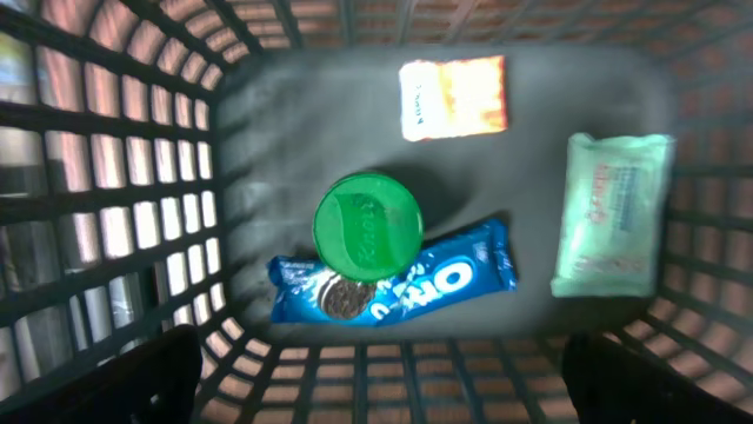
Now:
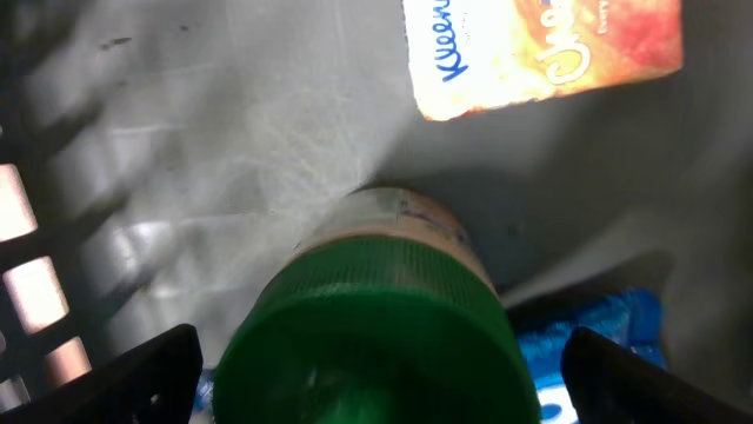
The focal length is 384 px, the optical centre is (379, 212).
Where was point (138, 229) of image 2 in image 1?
[253, 185]
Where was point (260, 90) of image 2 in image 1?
[329, 122]
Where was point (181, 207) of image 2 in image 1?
[279, 175]
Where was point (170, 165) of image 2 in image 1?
[277, 153]
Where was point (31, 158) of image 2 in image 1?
[211, 143]
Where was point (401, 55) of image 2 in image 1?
[396, 114]
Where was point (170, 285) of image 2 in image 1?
[262, 219]
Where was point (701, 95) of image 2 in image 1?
[521, 143]
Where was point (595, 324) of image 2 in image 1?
[476, 239]
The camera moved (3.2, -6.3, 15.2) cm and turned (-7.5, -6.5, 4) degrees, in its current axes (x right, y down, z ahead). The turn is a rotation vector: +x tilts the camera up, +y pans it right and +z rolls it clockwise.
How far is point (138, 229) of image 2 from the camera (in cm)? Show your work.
Match in image 1: (253, 185)
Lens distortion: small
With the camera's turn undone = (253, 185) rotated by (7.5, 6.5, -4) degrees = (295, 143)
Shift in x = 295 − 138 = 157 px
Pixels from centre = 295 − 379 = -84 px
Depth = (focal length × move right − pixels from centre × move ahead) ÷ shift = (384 × 3.2 − (-84) × 15.2) ÷ 157 = (1228.8 − (-1276.8)) ÷ 157 = 2505.6 ÷ 157 = 16.0 cm
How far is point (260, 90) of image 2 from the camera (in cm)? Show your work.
Match in image 1: (329, 122)
Lens distortion: small
With the camera's turn undone = (329, 122) rotated by (7.5, 6.5, -4) degrees = (364, 70)
Shift in x = 364 − 260 = 104 px
Pixels from centre = 364 − 379 = -15 px
Depth = (focal length × move right − pixels from centre × move ahead) ÷ shift = (384 × 3.2 − (-15) × 15.2) ÷ 104 = (1228.8 − (-228)) ÷ 104 = 1456.8 ÷ 104 = 14.0 cm
